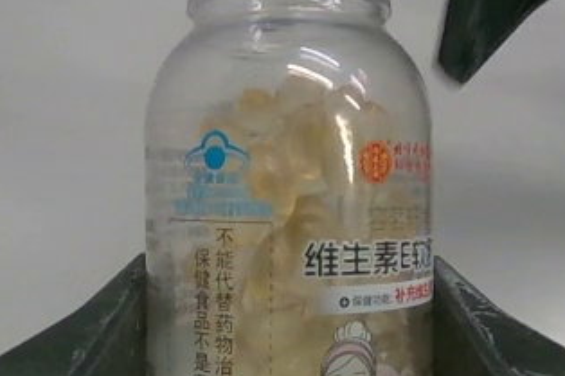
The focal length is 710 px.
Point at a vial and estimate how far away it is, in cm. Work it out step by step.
Position in the image: (290, 152)
Opposite edges: (146, 215), (429, 215)
Size in the image = 429 - 146 = 283 px
Actual size ≈ 4.8 cm
Distance from the camera = focal length * actual size / size in the image = 710 * 4.8 / 283 = 12.0 cm
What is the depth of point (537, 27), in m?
0.55
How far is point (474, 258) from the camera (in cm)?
46.1
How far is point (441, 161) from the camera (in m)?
0.50
